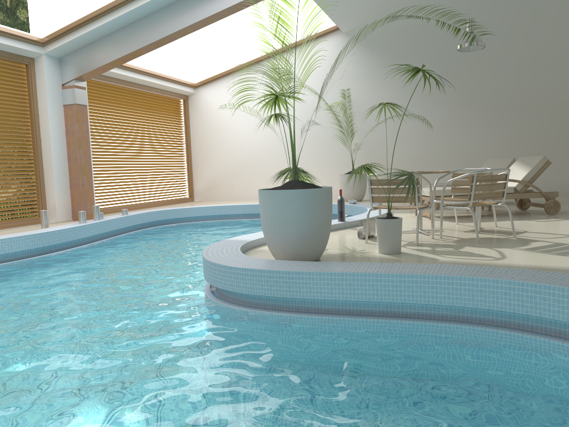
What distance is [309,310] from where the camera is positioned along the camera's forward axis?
3683 millimetres

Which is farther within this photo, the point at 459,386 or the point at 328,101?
the point at 328,101

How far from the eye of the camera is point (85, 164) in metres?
9.42

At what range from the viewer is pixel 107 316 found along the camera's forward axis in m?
3.79

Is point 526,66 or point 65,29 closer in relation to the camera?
point 65,29

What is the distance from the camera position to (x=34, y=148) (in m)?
8.97

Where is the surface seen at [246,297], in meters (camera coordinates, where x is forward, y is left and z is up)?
(3.93, 0.30, -0.67)

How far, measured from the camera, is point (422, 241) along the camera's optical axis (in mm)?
5189

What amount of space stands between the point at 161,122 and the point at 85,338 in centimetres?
1056

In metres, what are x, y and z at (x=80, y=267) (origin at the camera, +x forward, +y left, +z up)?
(5.91, 2.45, -0.65)

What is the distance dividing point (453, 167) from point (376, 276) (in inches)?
359

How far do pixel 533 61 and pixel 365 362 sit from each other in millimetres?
10556

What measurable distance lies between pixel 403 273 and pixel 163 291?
2.29 meters

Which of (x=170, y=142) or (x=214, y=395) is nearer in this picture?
(x=214, y=395)

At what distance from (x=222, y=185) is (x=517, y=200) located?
810 cm

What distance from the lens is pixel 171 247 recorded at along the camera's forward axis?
722cm

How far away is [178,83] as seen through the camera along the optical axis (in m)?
13.0

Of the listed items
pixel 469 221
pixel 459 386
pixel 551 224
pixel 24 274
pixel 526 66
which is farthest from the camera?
pixel 526 66

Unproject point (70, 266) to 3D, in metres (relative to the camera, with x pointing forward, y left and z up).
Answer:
(6.05, 2.62, -0.64)

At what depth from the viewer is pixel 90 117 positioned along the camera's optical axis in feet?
35.2

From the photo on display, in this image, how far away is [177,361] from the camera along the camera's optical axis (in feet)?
9.30

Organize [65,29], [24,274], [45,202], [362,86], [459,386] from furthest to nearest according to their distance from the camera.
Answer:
[362,86], [45,202], [65,29], [24,274], [459,386]

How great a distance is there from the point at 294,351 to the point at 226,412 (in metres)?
0.78
